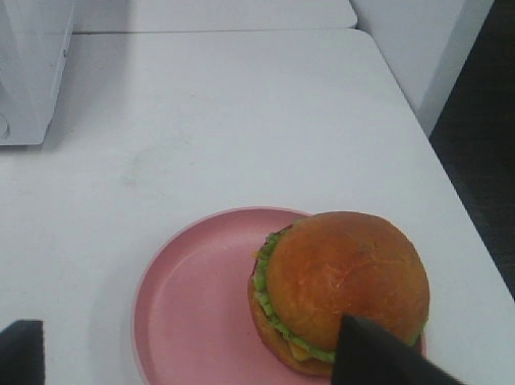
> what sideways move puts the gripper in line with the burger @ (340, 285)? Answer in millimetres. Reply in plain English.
Relative to the jaws, the side-to-side position of the burger @ (340, 285) is 95 millimetres right.
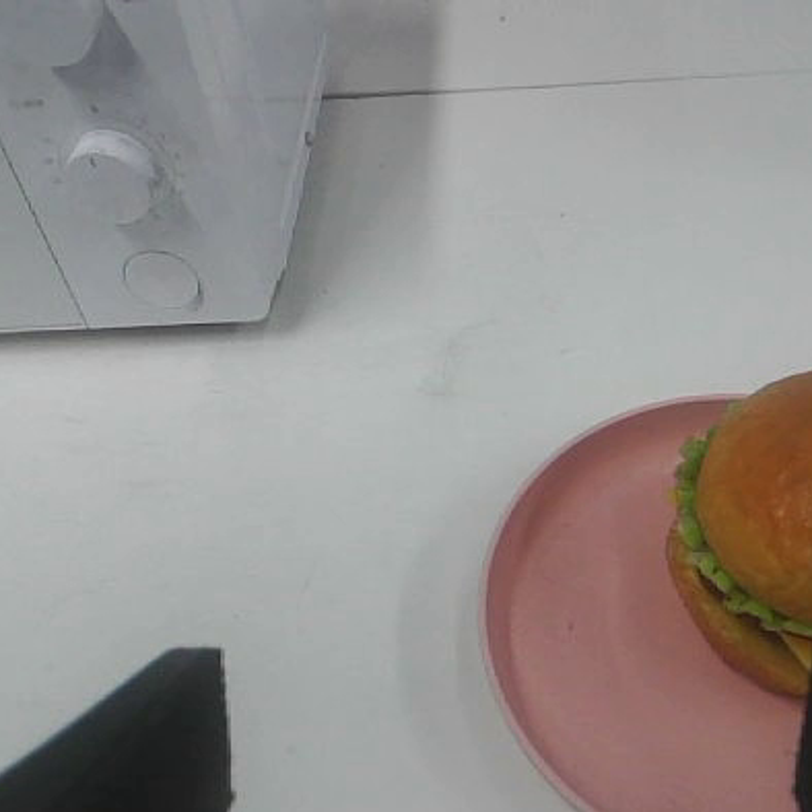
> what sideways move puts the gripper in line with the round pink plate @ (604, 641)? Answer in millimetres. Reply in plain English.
Relative to the jaws, the side-to-side position of the round pink plate @ (604, 641) is 42 millimetres right.
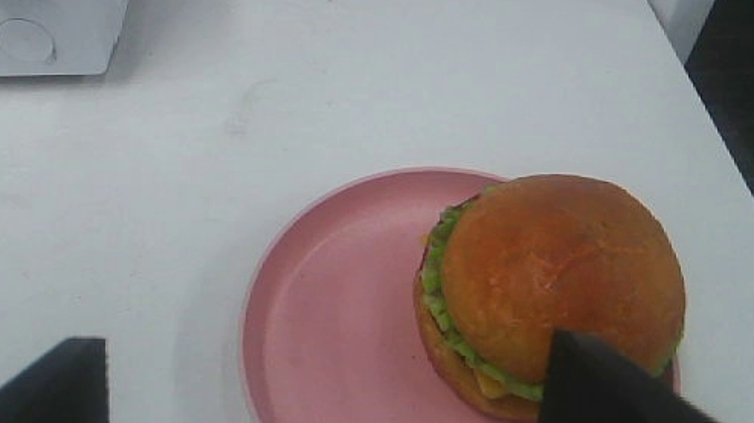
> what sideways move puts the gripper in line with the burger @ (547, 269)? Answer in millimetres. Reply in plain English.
Relative to the jaws, the side-to-side position of the burger @ (547, 269) is 94 millimetres right.
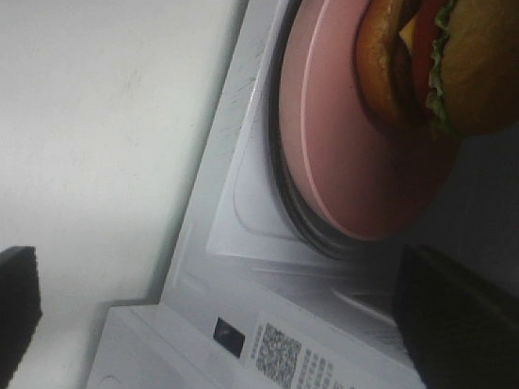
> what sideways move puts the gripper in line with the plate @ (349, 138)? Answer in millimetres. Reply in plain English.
Relative to the jaws, the side-to-side position of the plate @ (349, 138) is 97 millimetres right.
